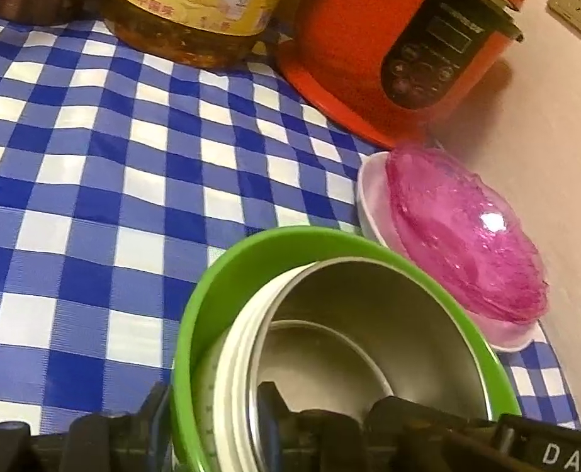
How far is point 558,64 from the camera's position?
47.3 centimetres

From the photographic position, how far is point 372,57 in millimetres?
420

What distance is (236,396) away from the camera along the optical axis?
120mm

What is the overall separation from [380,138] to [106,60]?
284 millimetres

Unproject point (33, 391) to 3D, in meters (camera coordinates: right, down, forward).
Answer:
(-0.109, 0.066, 0.170)

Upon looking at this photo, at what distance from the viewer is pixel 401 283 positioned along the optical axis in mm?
178

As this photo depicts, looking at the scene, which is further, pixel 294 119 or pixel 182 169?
pixel 294 119

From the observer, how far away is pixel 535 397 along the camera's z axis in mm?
359

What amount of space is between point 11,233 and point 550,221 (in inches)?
19.99

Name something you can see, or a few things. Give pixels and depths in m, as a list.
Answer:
- red rice cooker (406, 7): 0.381 m
- steel bowl (387, 335): 0.190 m
- steel pot (424, 327): 0.184 m
- green bowl (195, 322): 0.130 m
- white bowl (230, 385): 0.123 m

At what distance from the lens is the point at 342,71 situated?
447mm

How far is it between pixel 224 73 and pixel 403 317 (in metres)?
0.333

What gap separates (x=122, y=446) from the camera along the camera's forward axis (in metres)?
0.087

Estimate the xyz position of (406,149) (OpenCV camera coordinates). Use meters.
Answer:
(0.102, -0.075, 0.394)

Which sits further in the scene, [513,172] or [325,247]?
[513,172]

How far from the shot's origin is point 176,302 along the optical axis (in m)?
0.240

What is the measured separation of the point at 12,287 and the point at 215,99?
0.850 feet

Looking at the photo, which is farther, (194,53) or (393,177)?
(194,53)
